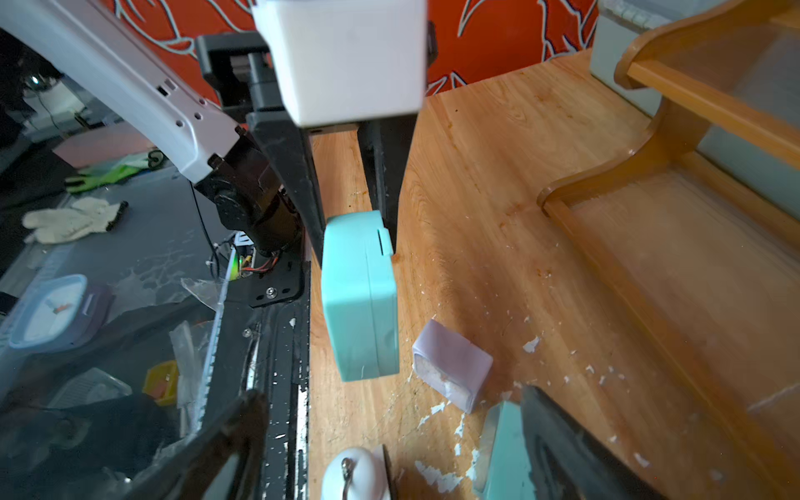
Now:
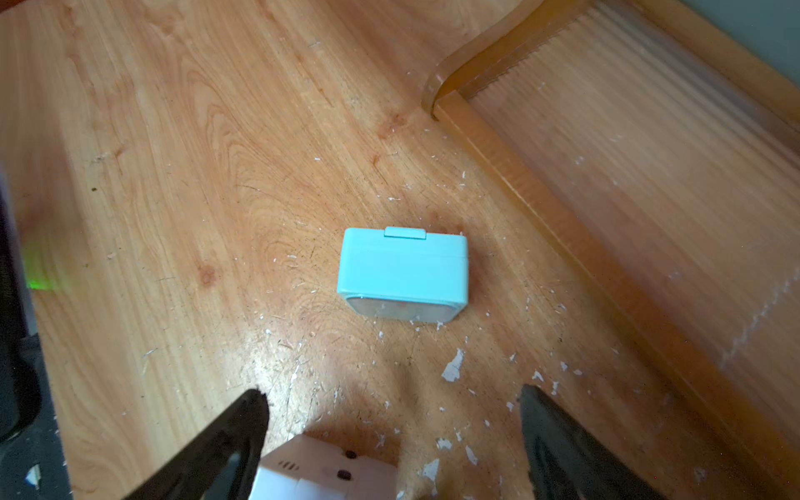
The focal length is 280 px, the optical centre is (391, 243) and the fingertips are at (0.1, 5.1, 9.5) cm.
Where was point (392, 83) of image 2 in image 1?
[519, 188]
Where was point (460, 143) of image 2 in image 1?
[558, 227]
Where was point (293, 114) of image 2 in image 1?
[457, 193]
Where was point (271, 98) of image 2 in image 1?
[447, 183]
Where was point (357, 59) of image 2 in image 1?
[499, 174]
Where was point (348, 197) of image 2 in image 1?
[481, 239]
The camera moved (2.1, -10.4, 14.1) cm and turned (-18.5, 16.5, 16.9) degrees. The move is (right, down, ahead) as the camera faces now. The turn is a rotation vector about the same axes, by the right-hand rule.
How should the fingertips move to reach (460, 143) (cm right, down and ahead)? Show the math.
Match in image 1: (558, 227)
Lens distortion: small, but non-square pixels can throw off triangulation
Depth ≈ 19.1 cm
Right of the camera ≈ 4.7 cm
Down from the camera ≈ -6.4 cm
From the fingertips = (right, down, depth) - fingertips = (4.7, -6.4, 19.1) - (0.1, 5.1, 9.5) = (4.6, -11.5, 9.6) cm
Between the fingers? no
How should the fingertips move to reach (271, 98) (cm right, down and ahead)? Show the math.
Match in image 1: (447, 183)
Lens distortion: small
With the camera's turn undone = (447, 183) rotated by (18.5, -16.5, -16.9) degrees = (331, 75)
Disparity in x = 331 - 271 = 60 px
Pixels from centre = 331 - 391 = -60 px
Depth = (focal length × move right - pixels from centre × move ahead) / disparity = (280 × 2.1 - (-60) × 14.1) / 60 = (588 - (-846)) / 60 = 1434 / 60 = 23.9 cm
Right of the camera ≈ -10.1 cm
Down from the camera ≈ -11.5 cm
From the fingertips = (right, down, depth) - fingertips = (-10.1, -11.5, 23.9) - (0.1, 5.1, 9.5) = (-10.2, -16.6, 14.4) cm
Between the fingers? no
